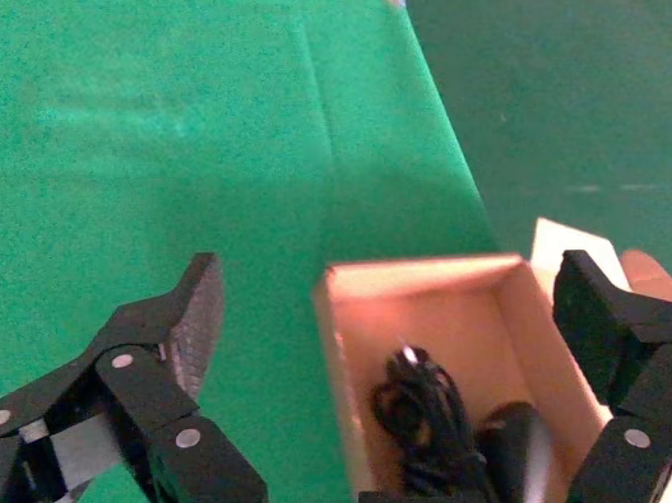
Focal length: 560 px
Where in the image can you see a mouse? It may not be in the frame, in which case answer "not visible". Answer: (517, 445)
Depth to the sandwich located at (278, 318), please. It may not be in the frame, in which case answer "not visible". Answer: not visible
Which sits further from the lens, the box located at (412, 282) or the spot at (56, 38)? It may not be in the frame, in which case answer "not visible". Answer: the spot at (56, 38)
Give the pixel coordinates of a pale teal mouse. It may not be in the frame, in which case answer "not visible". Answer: not visible
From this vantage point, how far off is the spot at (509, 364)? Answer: about 17.2 inches
